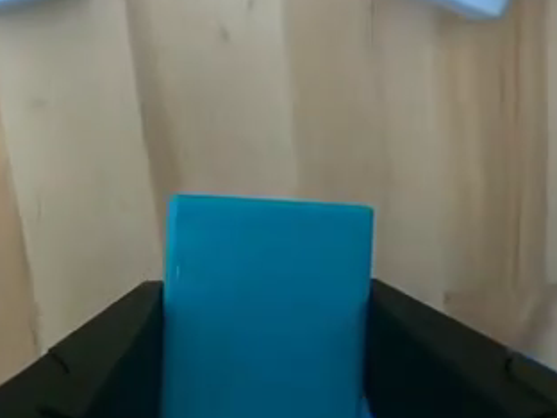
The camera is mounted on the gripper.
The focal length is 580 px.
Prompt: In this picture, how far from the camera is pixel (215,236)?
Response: approx. 95 mm

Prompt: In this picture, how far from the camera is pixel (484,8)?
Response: approx. 162 mm

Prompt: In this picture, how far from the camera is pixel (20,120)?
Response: approx. 172 mm

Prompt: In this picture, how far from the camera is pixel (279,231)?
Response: approx. 97 mm

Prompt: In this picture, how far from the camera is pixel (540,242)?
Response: approx. 196 mm

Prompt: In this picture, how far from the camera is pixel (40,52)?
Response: approx. 168 mm

